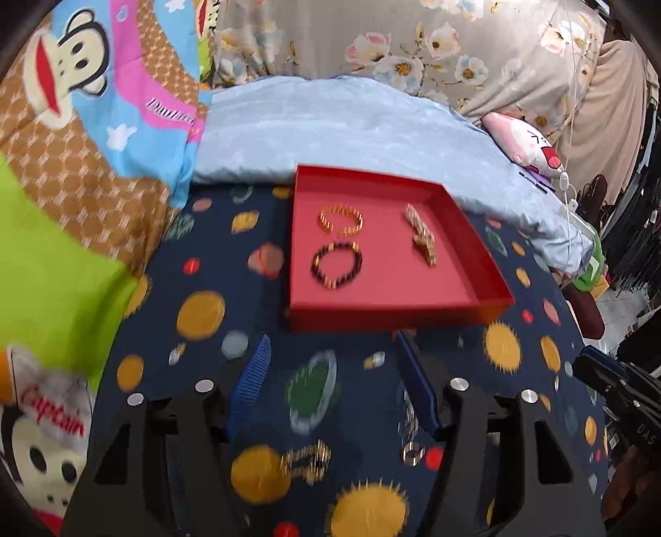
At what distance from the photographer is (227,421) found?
0.199 feet

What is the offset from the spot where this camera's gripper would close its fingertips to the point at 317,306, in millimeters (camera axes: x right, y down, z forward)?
(-10, -6, 65)

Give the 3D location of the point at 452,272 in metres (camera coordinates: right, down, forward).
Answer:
(0.164, 0.005, 0.315)

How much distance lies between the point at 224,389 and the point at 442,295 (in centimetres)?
27.3

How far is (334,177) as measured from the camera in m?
0.365

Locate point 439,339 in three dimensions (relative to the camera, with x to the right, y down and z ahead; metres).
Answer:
(0.115, 0.075, 0.243)

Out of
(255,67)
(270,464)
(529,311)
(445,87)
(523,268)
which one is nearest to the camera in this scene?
(270,464)

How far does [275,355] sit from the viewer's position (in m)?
0.210

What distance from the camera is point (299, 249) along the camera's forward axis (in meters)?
0.297

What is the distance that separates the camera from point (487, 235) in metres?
0.399

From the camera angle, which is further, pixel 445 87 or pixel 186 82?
pixel 445 87

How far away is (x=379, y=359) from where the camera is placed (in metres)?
0.221

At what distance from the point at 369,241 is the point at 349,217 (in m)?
0.049

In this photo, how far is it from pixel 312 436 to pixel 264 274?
0.560 ft

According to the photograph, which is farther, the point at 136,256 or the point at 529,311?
the point at 529,311

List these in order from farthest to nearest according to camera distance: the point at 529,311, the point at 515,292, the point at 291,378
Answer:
the point at 515,292 > the point at 529,311 > the point at 291,378

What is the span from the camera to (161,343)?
194 mm

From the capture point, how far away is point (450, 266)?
322 mm

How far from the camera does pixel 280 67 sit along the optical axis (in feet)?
2.661

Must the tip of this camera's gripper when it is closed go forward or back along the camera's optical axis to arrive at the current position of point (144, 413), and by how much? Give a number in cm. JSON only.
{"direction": "back", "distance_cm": 7.9}

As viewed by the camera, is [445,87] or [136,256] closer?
[136,256]

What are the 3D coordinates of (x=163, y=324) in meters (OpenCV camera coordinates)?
(-0.165, 0.055, 0.208)

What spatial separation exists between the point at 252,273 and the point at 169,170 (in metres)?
0.198

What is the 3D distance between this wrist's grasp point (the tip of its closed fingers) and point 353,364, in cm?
10.1

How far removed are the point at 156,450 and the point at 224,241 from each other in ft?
0.894

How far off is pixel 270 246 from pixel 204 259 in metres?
0.082

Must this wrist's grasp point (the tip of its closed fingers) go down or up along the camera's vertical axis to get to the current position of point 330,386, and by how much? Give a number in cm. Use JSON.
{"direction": "down", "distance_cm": 6.5}
